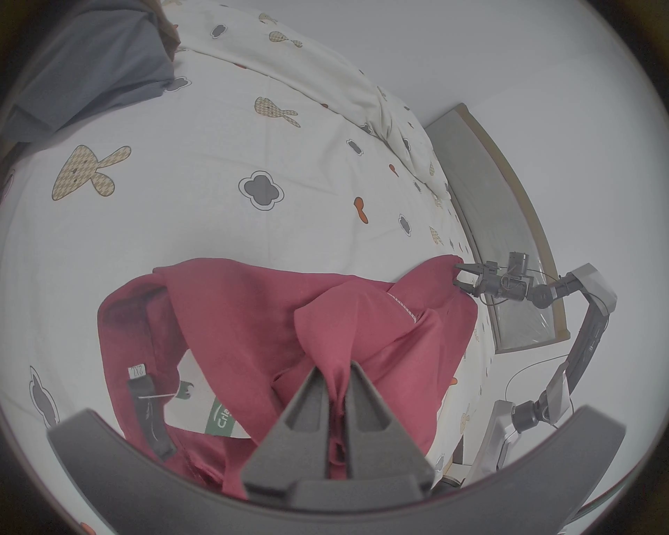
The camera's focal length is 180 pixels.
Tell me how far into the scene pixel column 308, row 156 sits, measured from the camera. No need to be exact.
23 cm.
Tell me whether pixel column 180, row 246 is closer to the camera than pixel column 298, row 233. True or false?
True.
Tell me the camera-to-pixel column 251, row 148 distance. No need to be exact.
17 cm.
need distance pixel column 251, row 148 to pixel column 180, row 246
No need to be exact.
14 cm.
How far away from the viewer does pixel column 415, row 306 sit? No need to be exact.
23 cm.
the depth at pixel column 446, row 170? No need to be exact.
93 cm.
